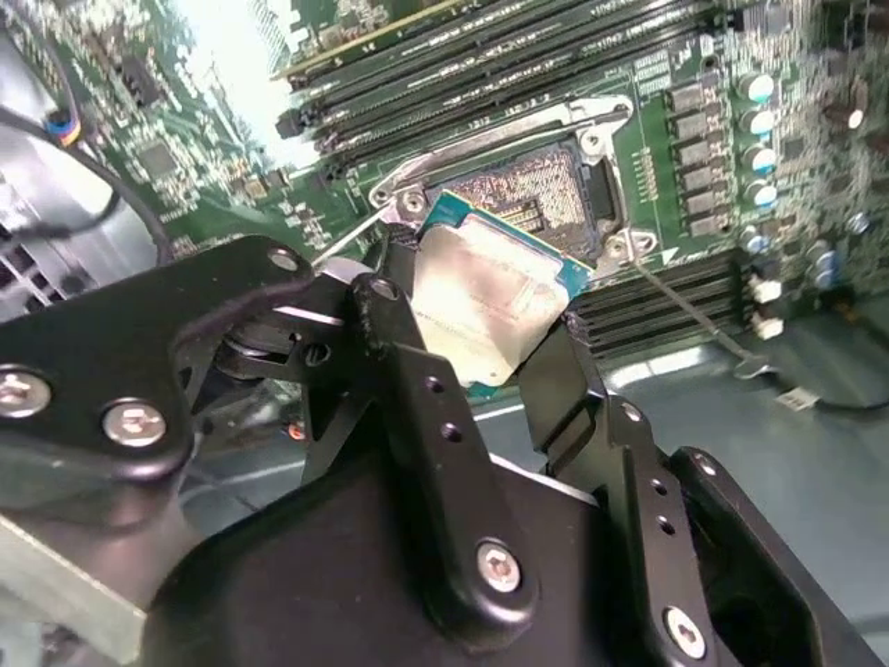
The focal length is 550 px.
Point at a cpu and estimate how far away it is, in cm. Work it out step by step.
Position in the image: (486, 295)
Edges: (416, 264), (544, 334)
Apparent size = sqrt((544 - 416)^2 + (334 - 264)^2) = 146 px
True size ≈ 4.0 cm
Depth = focal length * true size / apparent size = 550 * 4.0 / 146 = 15.1 cm
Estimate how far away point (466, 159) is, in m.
0.205
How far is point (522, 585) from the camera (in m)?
0.062
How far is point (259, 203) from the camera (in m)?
0.220
